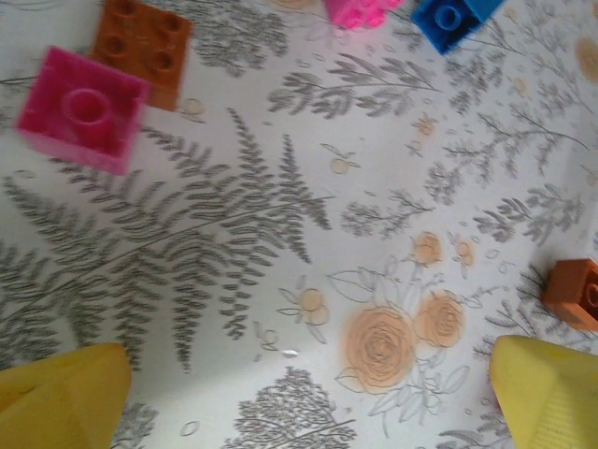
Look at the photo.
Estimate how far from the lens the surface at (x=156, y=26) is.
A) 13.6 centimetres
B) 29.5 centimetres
A
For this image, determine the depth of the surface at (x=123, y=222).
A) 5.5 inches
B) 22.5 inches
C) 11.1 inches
A
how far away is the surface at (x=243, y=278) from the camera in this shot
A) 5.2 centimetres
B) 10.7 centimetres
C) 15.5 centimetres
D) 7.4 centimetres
C
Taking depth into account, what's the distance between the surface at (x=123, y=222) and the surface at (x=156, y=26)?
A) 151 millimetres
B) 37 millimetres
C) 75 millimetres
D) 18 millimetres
C
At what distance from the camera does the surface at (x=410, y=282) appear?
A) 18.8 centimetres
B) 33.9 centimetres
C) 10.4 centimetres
A
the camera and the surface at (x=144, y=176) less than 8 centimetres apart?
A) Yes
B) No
B
